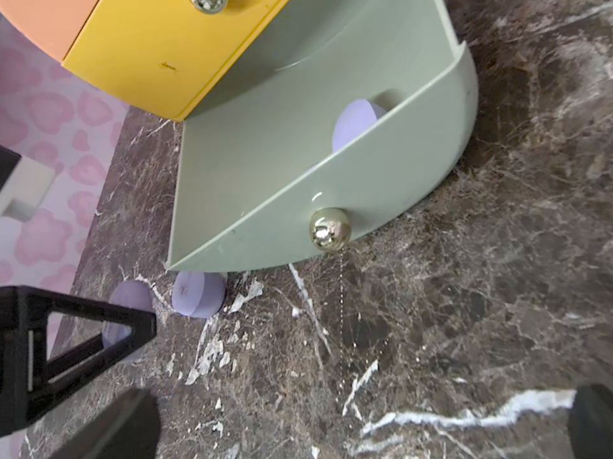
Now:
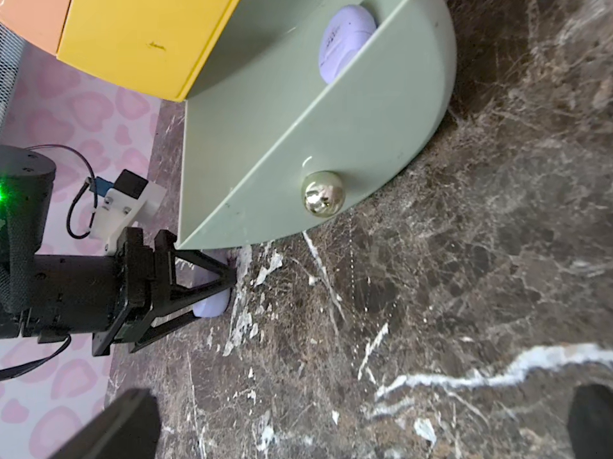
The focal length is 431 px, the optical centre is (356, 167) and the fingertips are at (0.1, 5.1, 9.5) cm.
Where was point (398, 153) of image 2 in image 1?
[404, 198]
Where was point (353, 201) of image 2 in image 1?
[353, 238]
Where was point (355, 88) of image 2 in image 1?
[384, 138]
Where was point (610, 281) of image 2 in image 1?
[599, 334]
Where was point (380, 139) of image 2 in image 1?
[393, 184]
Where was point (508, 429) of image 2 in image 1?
out of view
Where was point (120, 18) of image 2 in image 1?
[138, 36]
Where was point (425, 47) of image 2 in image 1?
[453, 111]
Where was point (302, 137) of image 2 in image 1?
[323, 176]
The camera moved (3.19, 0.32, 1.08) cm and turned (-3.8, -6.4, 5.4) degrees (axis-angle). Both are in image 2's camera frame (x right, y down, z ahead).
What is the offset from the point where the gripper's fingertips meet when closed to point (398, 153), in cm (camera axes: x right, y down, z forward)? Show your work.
Same point in image 1: (404, 198)
Lens distortion: small
With the camera's turn undone = (404, 198) rotated by (3.8, 6.4, -5.4) degrees = (455, 163)
Parallax in x = 455 - 398 = 57 px
Pixels from centre = 455 - 356 = 99 px
Depth = (focal length * move right - pixels from centre * move ahead) / parallax = (431 * 3.19 - 99 * 1.08) / 57 = (1374.89 - 106.92) / 57 = 1267.97 / 57 = 22.2 cm
Right of the camera = (x - centre x) * depth / focal length = (398 - 356) * 22.2 / 431 = 2.2 cm
Down from the camera = (y - centre y) * depth / focal length = (153 - 167) * 22.2 / 431 = -0.7 cm
Offset = (right, down, depth) - fingertips = (2.2, -0.7, 22.2) - (0.1, 5.1, 9.5) = (2.1, -5.8, 12.7) cm
Would closing now pinch that exact spot? no
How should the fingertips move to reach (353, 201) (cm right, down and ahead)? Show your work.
Same point in image 1: (353, 238)
Lens distortion: small
With the camera's turn undone = (353, 238) rotated by (3.8, 6.4, -5.4) degrees = (406, 207)
Parallax in x = 406 - 353 = 53 px
Pixels from centre = 406 - 356 = 50 px
Depth = (focal length * move right - pixels from centre * move ahead) / parallax = (431 * 3.19 - 50 * 1.08) / 53 = (1374.89 - 54) / 53 = 1320.89 / 53 = 24.9 cm
Right of the camera ≈ -0.2 cm
Down from the camera ≈ 1.8 cm
Offset = (right, down, depth) - fingertips = (-0.2, 1.8, 24.9) - (0.1, 5.1, 9.5) = (-0.3, -3.3, 15.4) cm
Would closing now pinch that exact spot? no
